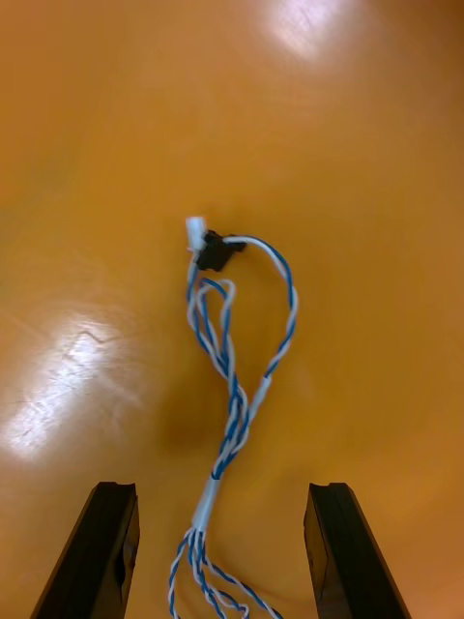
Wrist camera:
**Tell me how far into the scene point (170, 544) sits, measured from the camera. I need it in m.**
The camera is separated from point (170, 544) by 0.133 m.

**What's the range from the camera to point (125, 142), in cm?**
Seen from the camera, point (125, 142) lies at a depth of 9.7 cm.

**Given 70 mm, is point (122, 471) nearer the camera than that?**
nope

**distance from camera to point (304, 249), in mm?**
The distance from the camera to point (304, 249) is 103 mm.

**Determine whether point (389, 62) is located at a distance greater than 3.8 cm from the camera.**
yep

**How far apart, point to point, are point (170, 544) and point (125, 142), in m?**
A straight line from point (170, 544) to point (125, 142) would be 0.130 m long.

